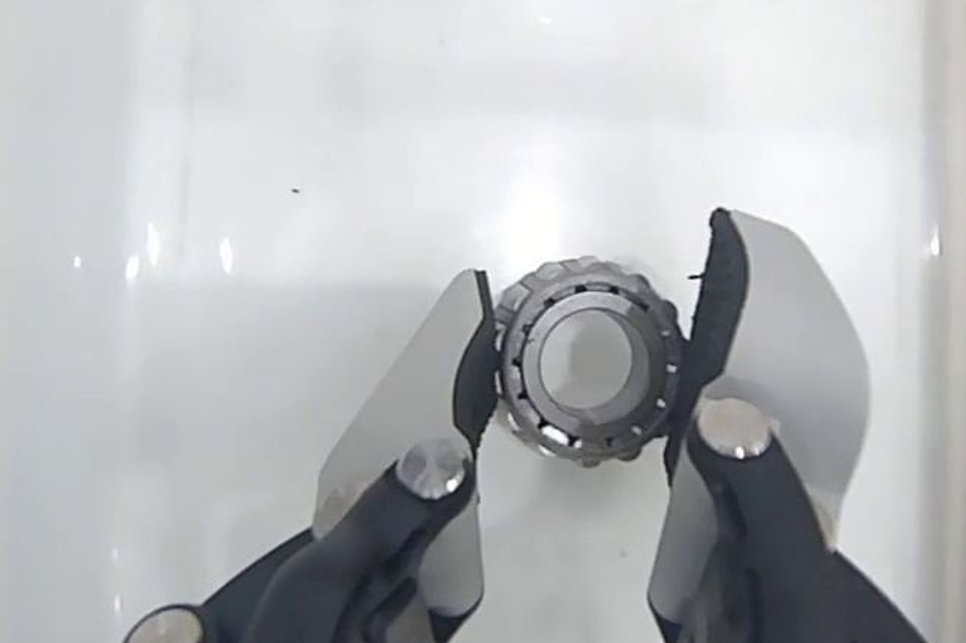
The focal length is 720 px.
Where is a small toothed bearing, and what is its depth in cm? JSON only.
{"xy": [591, 344], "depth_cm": 12.1}
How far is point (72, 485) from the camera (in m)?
0.133
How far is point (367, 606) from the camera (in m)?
0.075
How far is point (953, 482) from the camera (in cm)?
15.5
